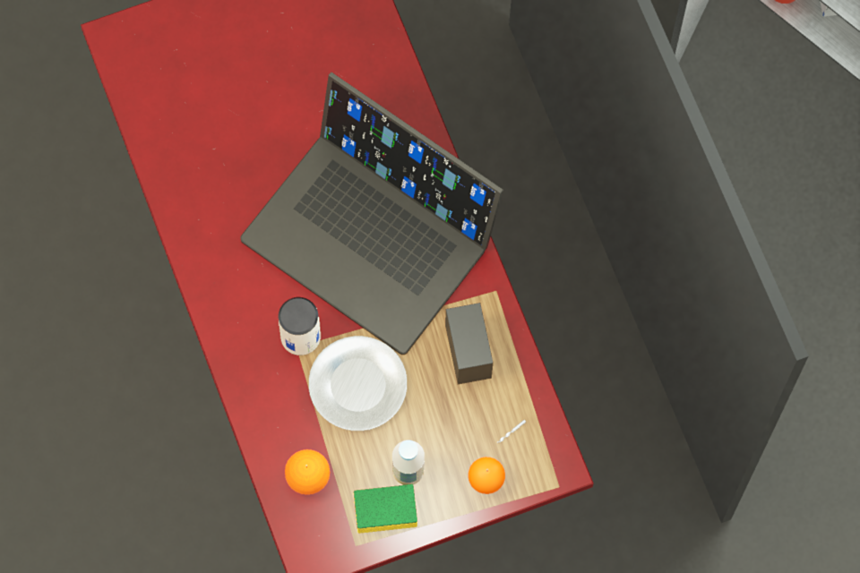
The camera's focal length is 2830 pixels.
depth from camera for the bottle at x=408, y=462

About 15.0 ft

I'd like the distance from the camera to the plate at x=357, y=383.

About 15.5 ft

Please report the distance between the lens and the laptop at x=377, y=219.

About 15.8 ft

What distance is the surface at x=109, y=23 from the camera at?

About 16.2 ft

